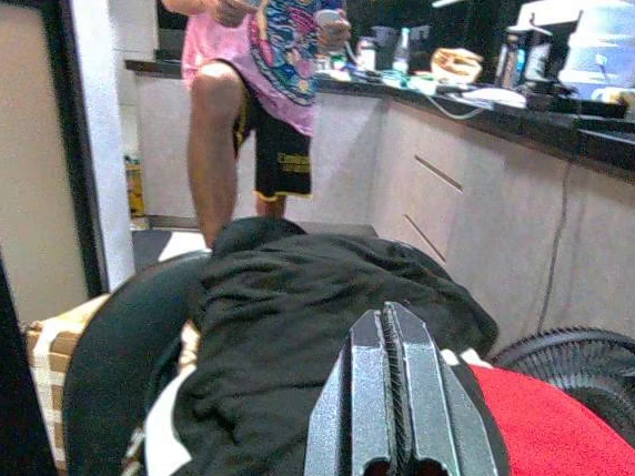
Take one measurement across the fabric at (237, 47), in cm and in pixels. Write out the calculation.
Real span ≈ 30.6 cm
Edge pixels: (186, 35), (313, 65)
Span in pixels = √((313 - 186)² + (65 - 35)²) = 130 px
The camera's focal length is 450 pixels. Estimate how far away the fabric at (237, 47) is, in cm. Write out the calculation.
Depth = focal length × real span / span in pixels = 450 × 30.6 / 130 = 105.9 cm
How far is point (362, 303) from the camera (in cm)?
34.7
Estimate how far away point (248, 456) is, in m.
0.224
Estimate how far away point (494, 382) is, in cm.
31.6
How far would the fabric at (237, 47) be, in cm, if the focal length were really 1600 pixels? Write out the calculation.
Depth = focal length × real span / span in pixels = 1600 × 30.6 / 130 = 376.6 cm
